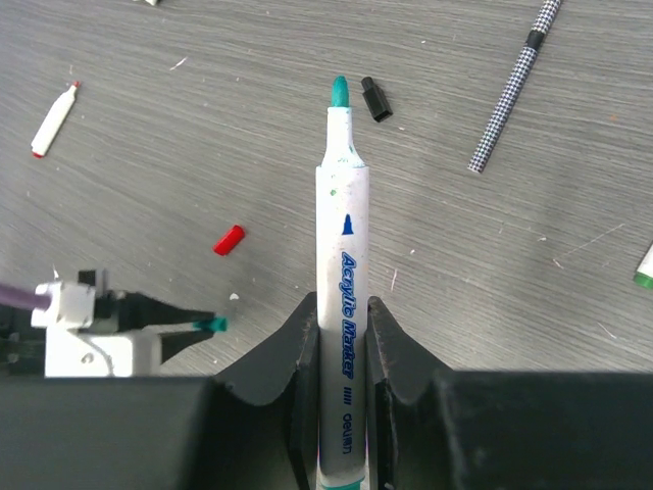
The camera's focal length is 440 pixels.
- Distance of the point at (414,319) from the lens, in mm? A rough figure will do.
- 311 millimeters.
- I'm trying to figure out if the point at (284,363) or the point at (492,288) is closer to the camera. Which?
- The point at (284,363).
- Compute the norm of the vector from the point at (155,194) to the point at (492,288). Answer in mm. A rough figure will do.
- 340 millimeters.
